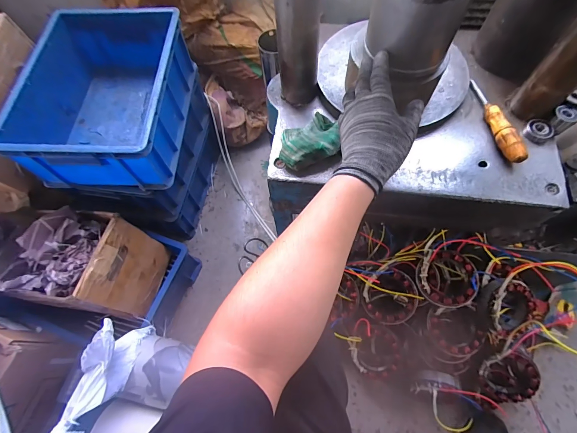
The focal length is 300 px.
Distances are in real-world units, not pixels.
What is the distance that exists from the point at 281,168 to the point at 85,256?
1.578ft

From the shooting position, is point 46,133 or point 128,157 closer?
point 128,157

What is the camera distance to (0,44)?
630 mm

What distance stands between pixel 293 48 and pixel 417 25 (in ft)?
0.571

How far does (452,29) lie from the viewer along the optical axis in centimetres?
39.9

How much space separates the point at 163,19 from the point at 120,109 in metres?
0.242

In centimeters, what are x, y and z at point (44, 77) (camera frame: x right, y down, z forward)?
(-55.0, -31.4, 68.1)

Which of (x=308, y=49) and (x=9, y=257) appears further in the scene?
(x=9, y=257)

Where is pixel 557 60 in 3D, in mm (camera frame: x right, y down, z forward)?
(382, -221, 429)

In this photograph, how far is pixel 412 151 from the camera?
488 mm

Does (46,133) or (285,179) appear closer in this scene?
(285,179)

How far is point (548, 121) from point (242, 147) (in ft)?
2.696

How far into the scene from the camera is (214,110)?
36.41 inches

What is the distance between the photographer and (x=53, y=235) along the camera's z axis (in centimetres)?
66.1

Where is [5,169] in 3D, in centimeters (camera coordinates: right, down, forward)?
(-62.9, -10.3, 66.5)

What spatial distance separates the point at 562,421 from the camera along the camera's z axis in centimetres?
70.2

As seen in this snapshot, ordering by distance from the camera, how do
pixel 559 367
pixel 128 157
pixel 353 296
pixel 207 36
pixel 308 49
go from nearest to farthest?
pixel 308 49, pixel 128 157, pixel 353 296, pixel 559 367, pixel 207 36

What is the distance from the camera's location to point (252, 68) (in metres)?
0.924

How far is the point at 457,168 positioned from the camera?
0.478m

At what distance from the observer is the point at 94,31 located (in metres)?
0.756

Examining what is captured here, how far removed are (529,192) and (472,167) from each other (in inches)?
3.47

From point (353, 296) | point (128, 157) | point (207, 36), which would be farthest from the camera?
point (207, 36)

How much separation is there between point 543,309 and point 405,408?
1.478ft
